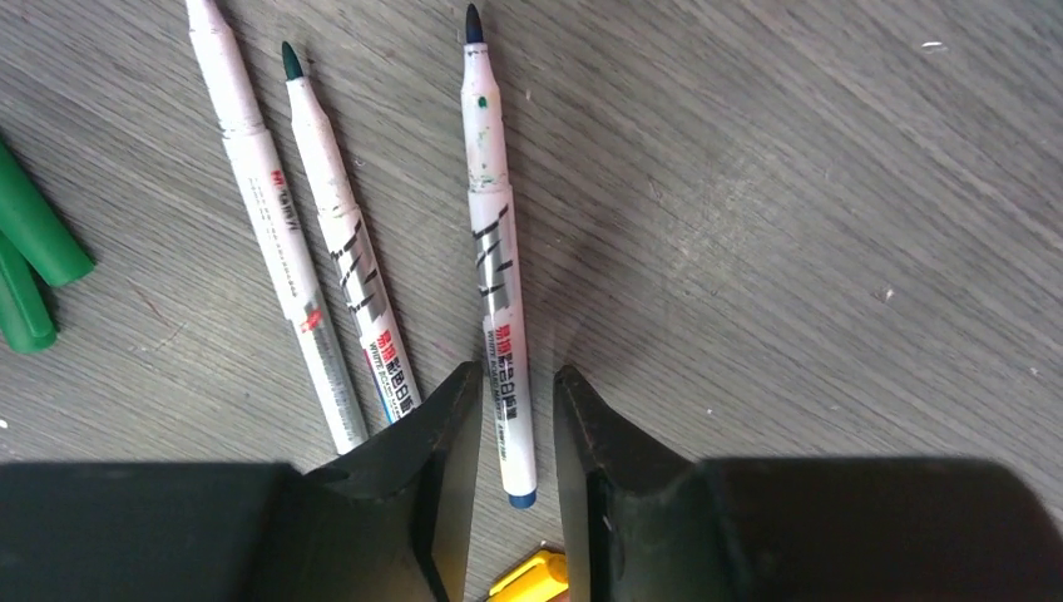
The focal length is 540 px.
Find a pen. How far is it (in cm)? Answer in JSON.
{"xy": [248, 141], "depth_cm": 12.1}
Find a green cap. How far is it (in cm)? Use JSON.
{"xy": [34, 231], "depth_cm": 13.5}
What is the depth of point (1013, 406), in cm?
13.9
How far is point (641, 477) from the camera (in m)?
0.07
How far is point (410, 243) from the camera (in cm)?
13.5
